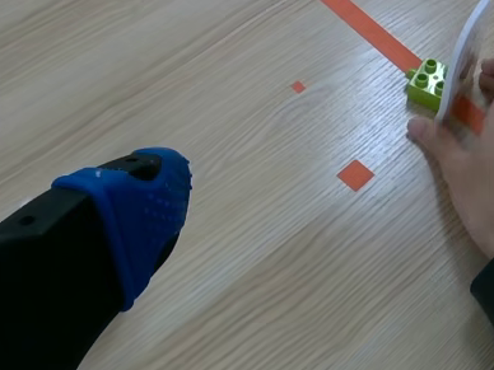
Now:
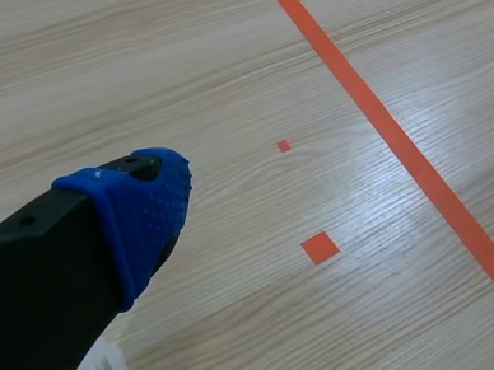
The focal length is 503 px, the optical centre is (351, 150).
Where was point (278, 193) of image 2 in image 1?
[304, 133]
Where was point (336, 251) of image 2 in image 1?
[371, 175]
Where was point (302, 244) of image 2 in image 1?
[338, 175]
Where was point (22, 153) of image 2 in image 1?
[47, 142]
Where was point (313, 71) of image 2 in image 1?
[309, 8]
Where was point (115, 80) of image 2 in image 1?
[116, 54]
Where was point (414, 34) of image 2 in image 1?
out of view
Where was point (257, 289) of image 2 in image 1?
[307, 223]
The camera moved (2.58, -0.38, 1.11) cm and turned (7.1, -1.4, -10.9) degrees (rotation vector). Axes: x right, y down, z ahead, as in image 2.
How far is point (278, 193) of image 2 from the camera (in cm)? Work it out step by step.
Match in image 1: (304, 133)
Lens distortion: small
Corrected for the turn = (304, 133) rotated by (-7.1, 1.4, 10.9) degrees = (314, 188)
Disparity in x = 314 - 278 = 36 px
Pixels from centre = 314 - 351 = -37 px
Depth = (focal length · move right - pixels from centre · move ahead) / disparity = (503 · 2.58 - (-37) · 1.11) / 36 = (1297.74 - (-41.07)) / 36 = 1338.81 / 36 = 37.2 cm
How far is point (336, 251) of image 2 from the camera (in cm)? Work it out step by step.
Match in image 1: (371, 175)
Lens distortion: small
Corrected for the turn = (371, 175) rotated by (-7.1, 1.4, 10.9) degrees = (372, 242)
Disparity in x = 372 - 336 = 36 px
Pixels from centre = 372 - 351 = 21 px
Depth = (focal length · move right - pixels from centre · move ahead) / disparity = (503 · 2.58 - 21 · 1.11) / 36 = (1297.74 - 23.31) / 36 = 1274.43 / 36 = 35.4 cm
